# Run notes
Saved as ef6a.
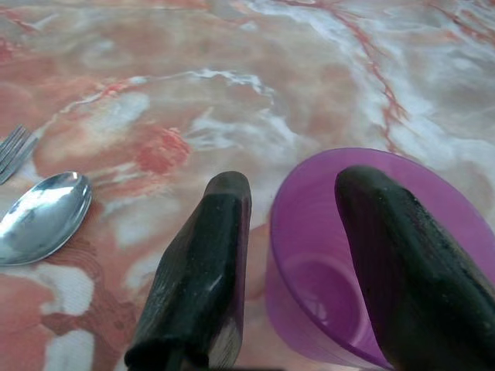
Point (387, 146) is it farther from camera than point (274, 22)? no
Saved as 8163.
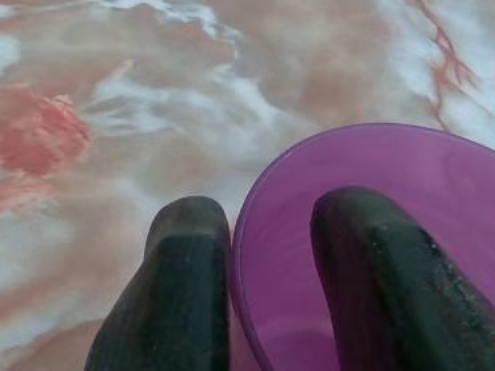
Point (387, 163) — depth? approx. 13.0 cm
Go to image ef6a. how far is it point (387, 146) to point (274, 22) approx. 20.1 cm
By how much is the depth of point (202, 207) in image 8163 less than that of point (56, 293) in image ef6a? 6.2 cm
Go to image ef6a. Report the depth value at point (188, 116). approx. 24.1 cm
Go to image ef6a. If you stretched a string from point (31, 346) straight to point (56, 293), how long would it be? approx. 2.3 cm
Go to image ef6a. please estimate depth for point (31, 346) approx. 14.2 cm
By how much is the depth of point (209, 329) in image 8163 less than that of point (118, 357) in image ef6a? 8.0 cm
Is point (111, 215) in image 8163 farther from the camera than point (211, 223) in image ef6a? yes
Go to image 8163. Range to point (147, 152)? approx. 21.2 cm
